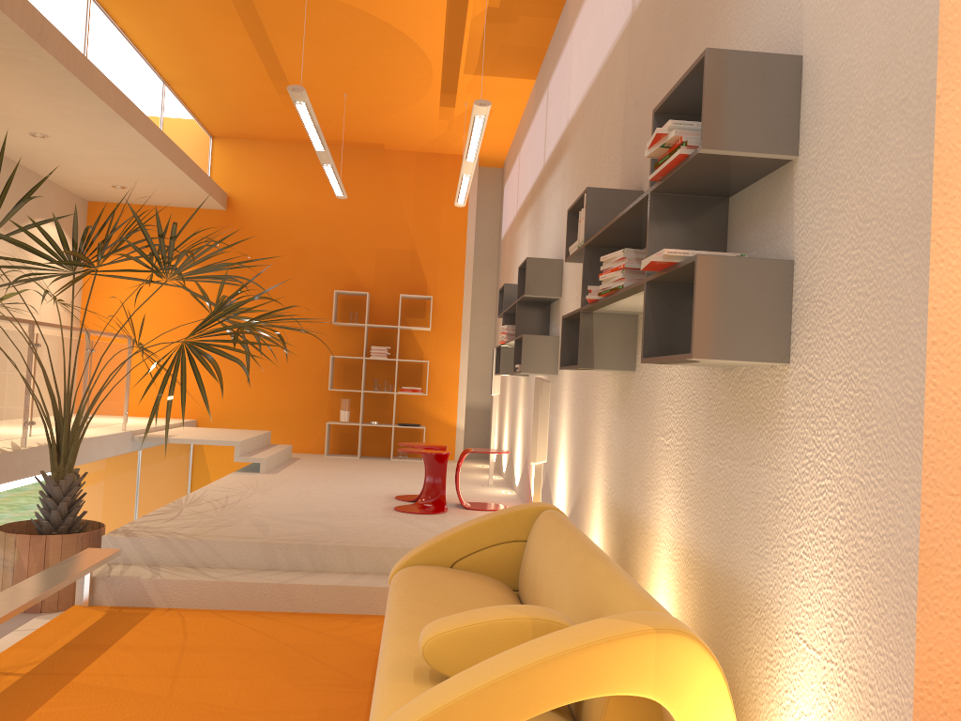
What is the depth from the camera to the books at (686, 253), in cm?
234.5
